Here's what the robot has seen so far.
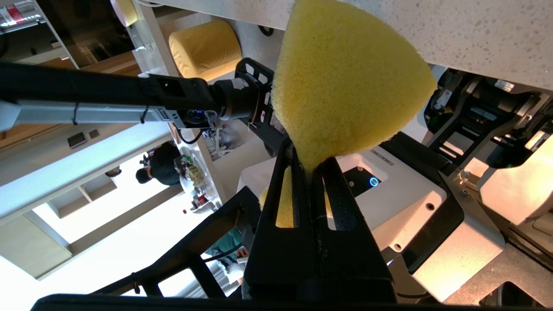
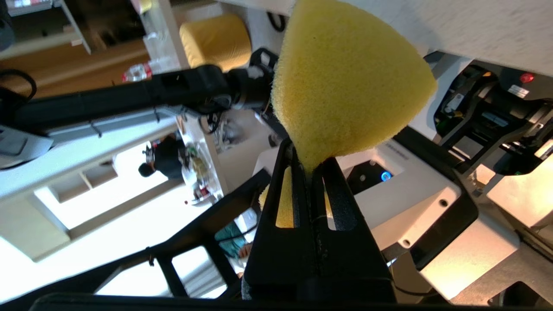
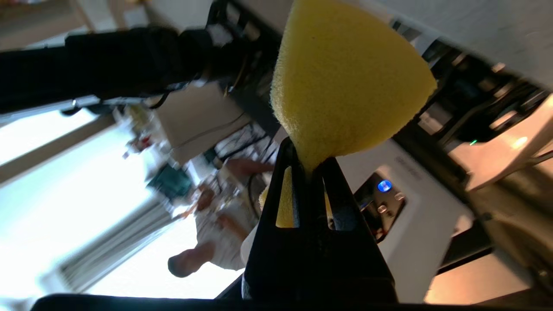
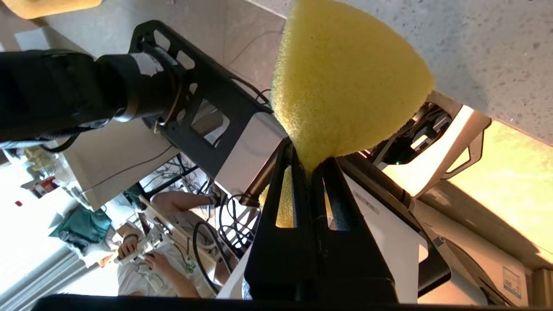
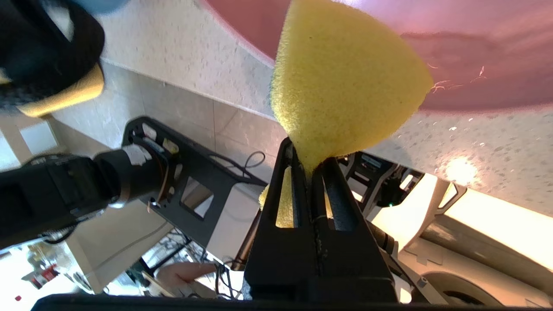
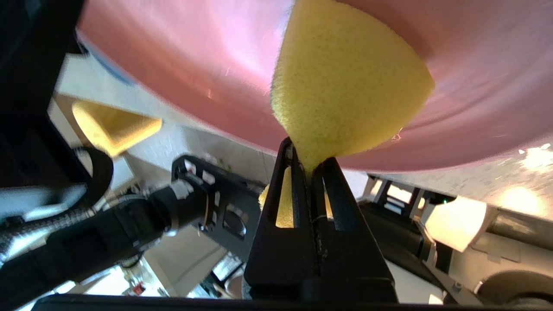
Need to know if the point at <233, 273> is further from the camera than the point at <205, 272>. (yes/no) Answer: Yes.
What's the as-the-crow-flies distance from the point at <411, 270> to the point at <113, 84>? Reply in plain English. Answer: The point at <411, 270> and the point at <113, 84> are 58 centimetres apart.
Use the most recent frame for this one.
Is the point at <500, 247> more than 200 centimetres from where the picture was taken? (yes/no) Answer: No.
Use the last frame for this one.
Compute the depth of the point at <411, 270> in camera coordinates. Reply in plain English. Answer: The camera sees the point at <411, 270> at a depth of 39 centimetres.
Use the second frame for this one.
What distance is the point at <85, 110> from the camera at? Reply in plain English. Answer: Along the camera's viewing axis, the point at <85, 110> is 45 centimetres out.
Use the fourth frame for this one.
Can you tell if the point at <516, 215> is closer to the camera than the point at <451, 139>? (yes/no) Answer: No.
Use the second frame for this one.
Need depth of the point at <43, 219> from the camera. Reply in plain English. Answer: The point at <43, 219> appears at a camera distance of 315 centimetres.
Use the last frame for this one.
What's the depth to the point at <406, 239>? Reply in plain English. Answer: Measured from the camera, the point at <406, 239> is 47 centimetres away.
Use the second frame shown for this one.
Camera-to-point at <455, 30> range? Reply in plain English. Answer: The picture puts the point at <455, 30> at a depth of 28 centimetres.
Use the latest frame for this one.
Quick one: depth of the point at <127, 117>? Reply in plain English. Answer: The point at <127, 117> sits 200 centimetres from the camera.
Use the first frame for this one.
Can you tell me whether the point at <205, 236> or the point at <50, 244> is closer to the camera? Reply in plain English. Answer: Looking at the point at <205, 236> and the point at <50, 244>, what sits nearer the lens is the point at <205, 236>.
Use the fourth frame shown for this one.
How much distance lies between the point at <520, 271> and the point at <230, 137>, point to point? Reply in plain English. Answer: The vector from the point at <520, 271> to the point at <230, 137> has a length of 132 centimetres.
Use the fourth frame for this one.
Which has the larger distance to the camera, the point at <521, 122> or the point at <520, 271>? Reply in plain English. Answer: Depth comparison of the point at <521, 122> and the point at <520, 271>: the farther is the point at <520, 271>.
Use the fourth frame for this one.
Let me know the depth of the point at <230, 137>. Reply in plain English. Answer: Relative to the camera, the point at <230, 137> sits at a depth of 40 centimetres.
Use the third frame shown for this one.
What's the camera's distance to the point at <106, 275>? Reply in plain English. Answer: The distance between the lens and the point at <106, 275> is 414 centimetres.
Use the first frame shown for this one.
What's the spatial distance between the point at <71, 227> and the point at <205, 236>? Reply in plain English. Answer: The distance from the point at <71, 227> to the point at <205, 236> is 434 centimetres.
